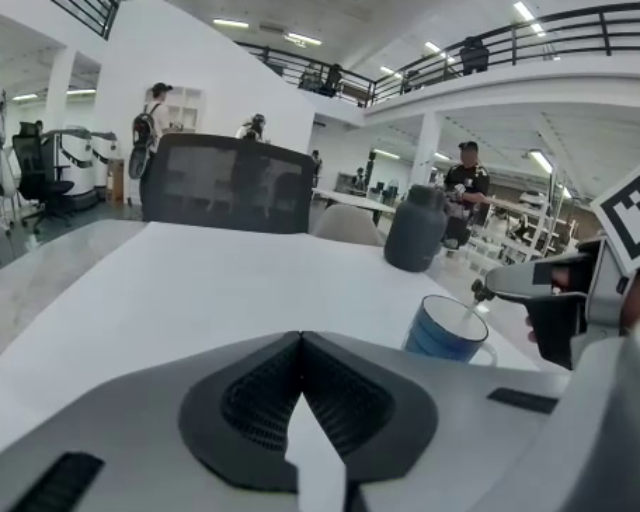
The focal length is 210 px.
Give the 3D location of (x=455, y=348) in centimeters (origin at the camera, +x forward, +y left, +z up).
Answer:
(17.6, -12.5, -8.8)

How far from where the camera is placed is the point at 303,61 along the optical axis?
393.1 cm

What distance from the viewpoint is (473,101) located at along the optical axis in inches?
80.94

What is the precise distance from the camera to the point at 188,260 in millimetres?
339

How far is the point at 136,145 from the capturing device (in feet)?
5.948

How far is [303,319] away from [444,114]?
3.924 m

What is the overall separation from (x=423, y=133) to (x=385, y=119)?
1.379 m

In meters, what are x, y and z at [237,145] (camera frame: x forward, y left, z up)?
(0.525, 0.232, 0.315)

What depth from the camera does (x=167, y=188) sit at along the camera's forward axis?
1.512ft

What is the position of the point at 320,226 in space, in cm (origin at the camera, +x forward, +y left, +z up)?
(87.6, -0.4, 12.2)

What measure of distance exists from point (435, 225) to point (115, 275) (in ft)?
2.102

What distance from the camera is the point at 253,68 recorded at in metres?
2.452

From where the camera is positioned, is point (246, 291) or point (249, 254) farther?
point (249, 254)

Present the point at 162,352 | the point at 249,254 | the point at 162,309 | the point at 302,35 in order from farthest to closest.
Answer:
the point at 302,35 → the point at 249,254 → the point at 162,309 → the point at 162,352

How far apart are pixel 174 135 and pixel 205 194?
207mm

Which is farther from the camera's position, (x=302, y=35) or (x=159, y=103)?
(x=302, y=35)

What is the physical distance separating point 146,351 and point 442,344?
11.23 inches

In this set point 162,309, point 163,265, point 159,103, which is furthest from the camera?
point 159,103

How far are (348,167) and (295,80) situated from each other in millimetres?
2653

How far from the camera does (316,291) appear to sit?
0.361 m

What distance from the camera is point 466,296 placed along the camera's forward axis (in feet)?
1.525

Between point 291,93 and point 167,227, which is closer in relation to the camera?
point 167,227

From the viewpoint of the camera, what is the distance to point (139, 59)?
1746mm
